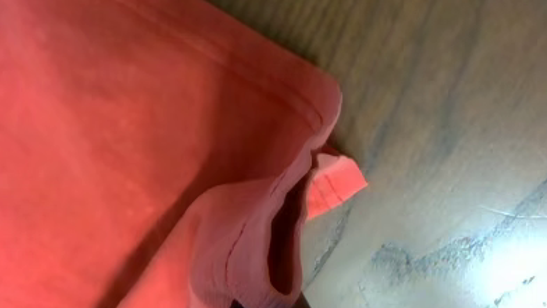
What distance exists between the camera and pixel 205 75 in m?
0.187

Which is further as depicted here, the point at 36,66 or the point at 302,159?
the point at 36,66

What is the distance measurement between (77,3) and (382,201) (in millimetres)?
152

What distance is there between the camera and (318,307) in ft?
0.660

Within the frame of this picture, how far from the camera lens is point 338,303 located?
7.84 inches

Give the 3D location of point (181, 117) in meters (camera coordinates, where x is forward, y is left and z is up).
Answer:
(0.192, 0.039, 0.015)

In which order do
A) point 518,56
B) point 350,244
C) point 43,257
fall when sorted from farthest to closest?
point 43,257 → point 350,244 → point 518,56

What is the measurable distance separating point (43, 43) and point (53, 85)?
18 millimetres

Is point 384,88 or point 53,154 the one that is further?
point 53,154

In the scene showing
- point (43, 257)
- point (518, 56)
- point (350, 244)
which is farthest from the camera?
point (43, 257)

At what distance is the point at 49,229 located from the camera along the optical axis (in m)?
0.214

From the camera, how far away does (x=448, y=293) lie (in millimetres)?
190

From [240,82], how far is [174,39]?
1.28 inches

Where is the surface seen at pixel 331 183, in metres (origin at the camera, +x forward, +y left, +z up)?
(0.184, -0.024, -0.012)

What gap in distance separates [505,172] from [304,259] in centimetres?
8.9

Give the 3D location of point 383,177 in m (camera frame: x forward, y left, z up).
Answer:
(0.184, -0.044, -0.010)

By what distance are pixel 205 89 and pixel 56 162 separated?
0.080 metres

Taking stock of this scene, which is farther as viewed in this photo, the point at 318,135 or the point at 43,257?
the point at 43,257

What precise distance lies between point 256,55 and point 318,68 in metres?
0.025

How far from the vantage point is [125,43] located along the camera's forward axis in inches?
7.45

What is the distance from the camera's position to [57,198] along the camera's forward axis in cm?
21.0

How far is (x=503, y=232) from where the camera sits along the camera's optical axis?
0.181m

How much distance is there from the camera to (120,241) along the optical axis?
0.210 meters
